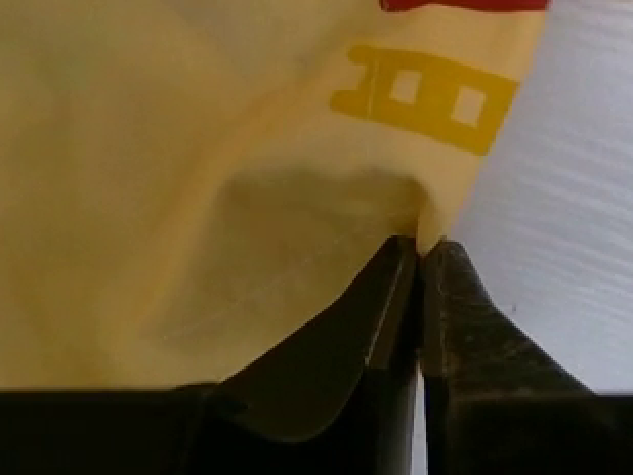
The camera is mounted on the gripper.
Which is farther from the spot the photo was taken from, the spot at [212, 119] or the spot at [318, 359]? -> Between the spot at [212, 119] and the spot at [318, 359], the object deeper in the scene is the spot at [212, 119].
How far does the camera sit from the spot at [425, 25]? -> The camera sees the spot at [425, 25] at a depth of 13.6 centimetres.
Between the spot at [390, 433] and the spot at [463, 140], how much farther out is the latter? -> Along the optical axis, the spot at [463, 140] is offset behind the spot at [390, 433] by 4.0 centimetres.
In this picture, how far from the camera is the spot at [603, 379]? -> The camera depth at the spot at [603, 379] is 14.8 centimetres.
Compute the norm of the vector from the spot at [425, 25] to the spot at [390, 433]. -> A straight line from the spot at [425, 25] to the spot at [390, 433] would be 7.2 centimetres long.
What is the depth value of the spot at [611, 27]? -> The z-distance from the camera to the spot at [611, 27] is 13.1 centimetres.
